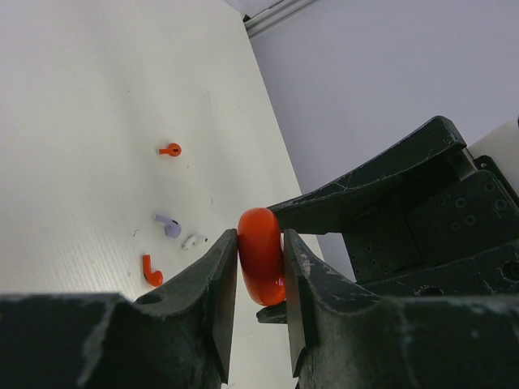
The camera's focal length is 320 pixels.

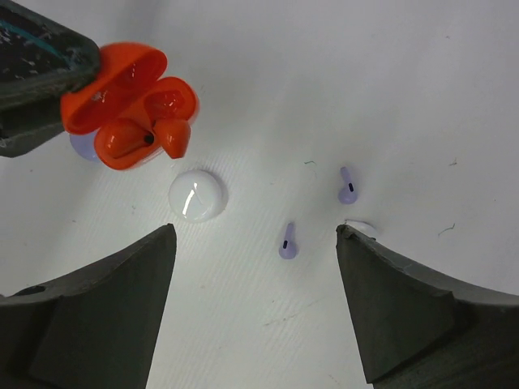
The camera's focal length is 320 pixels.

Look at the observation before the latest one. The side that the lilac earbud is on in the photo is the left.
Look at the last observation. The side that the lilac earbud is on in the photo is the right.
